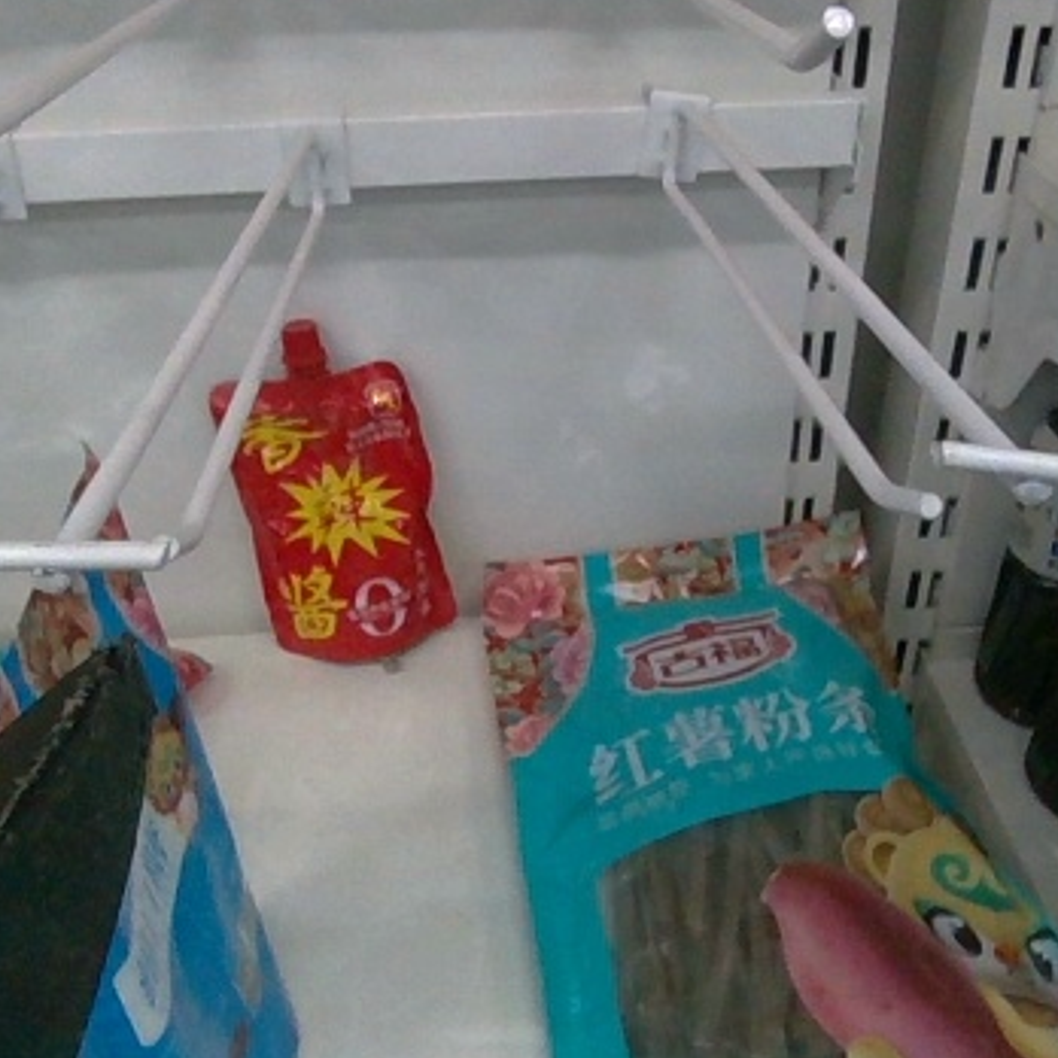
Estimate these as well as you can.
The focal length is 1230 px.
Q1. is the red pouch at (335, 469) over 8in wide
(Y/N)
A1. N

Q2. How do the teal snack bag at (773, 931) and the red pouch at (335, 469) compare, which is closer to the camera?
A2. the teal snack bag

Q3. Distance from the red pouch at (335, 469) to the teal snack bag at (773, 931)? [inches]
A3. approximately 11.2in

